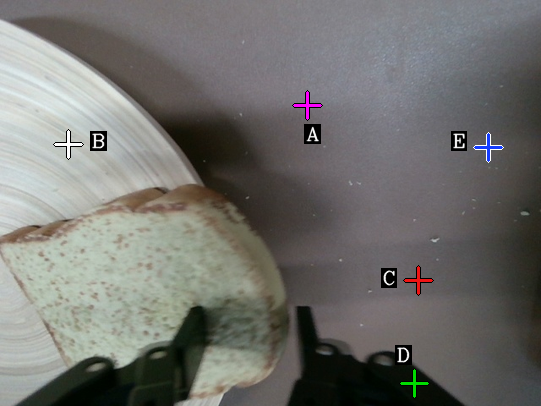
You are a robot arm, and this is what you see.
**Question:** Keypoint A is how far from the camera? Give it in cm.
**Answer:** 16.6 cm

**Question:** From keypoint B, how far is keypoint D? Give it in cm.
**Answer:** 18.7 cm

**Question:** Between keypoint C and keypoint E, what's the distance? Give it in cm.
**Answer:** 8.1 cm

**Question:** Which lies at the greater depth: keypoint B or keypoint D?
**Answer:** keypoint B

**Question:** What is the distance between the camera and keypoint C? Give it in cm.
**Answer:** 18.8 cm

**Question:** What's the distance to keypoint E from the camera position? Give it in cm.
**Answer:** 16.4 cm

